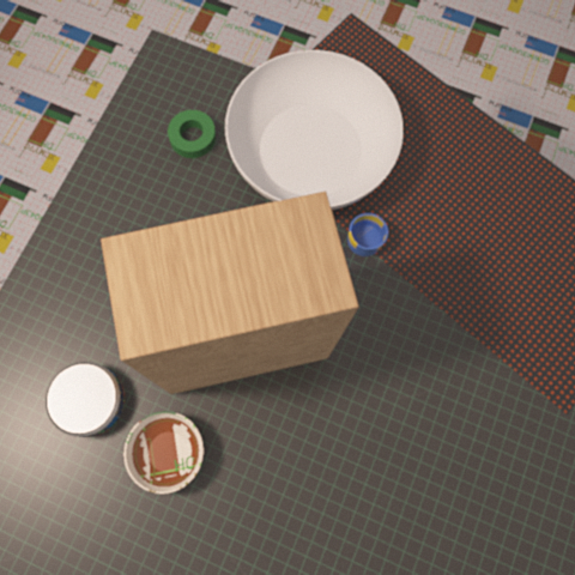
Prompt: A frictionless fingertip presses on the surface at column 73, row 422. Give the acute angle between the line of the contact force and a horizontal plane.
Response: about 90°

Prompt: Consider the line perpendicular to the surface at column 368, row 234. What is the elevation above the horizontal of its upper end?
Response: about 89°

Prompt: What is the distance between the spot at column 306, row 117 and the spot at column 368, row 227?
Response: about 18cm

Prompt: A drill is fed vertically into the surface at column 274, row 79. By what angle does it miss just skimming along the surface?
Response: about 32°

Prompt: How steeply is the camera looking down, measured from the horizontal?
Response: about 74°

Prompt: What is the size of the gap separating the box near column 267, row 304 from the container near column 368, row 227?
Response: about 7cm

